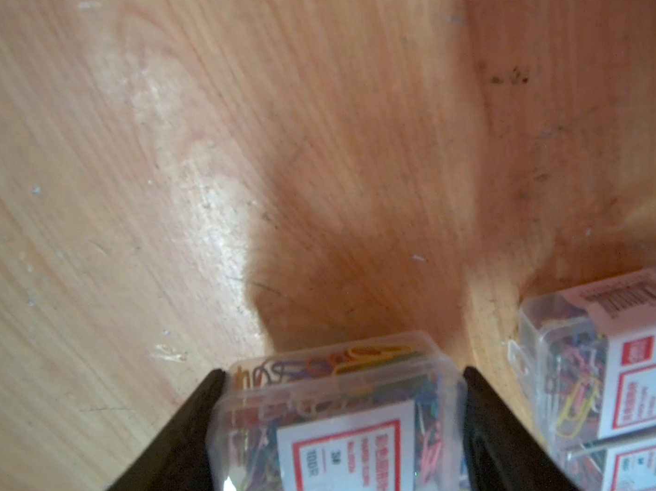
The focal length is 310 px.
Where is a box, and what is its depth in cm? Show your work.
Location: (376, 444)
Edges: (212, 413), (463, 413)
Span in pixels = 463 − 212 = 251 px
Actual span ≈ 5.7 cm
Depth = focal length × actual span ÷ span in pixels = 310 × 5.7 ÷ 251 = 7.0 cm
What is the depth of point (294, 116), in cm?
8.8
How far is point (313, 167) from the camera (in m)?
0.094
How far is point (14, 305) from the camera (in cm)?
10.2
